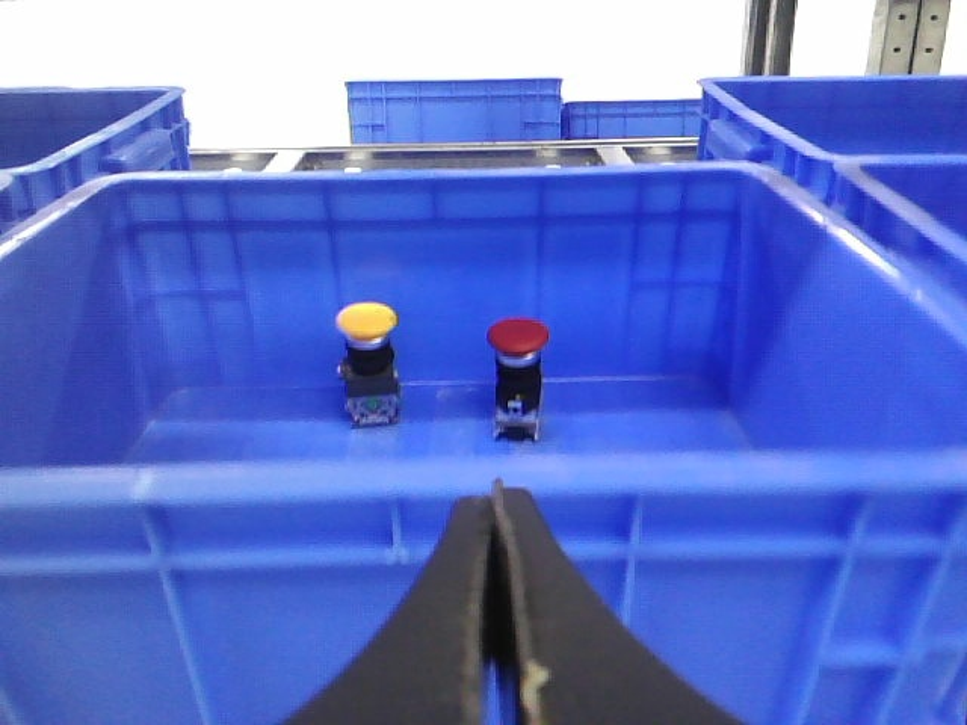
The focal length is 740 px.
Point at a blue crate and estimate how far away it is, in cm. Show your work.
Pixel: (390, 112)
Edges: (350, 113), (560, 109)
Apparent size = √((560 - 350)² + (113 - 109)²) = 210 px
Physical size ≈ 33.7 cm
Depth = focal length · physical size / apparent size = 740 · 33.7 / 210 = 118.8 cm
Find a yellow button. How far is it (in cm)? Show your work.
Pixel: (364, 320)
Edges: (336, 321), (396, 321)
Apparent size = 396 - 336 = 60 px
Physical size ≈ 3.7 cm
Depth = focal length · physical size / apparent size = 740 · 3.7 / 60 = 45.6 cm
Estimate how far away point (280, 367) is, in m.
0.514
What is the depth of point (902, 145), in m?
0.733
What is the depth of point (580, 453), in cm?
45.3
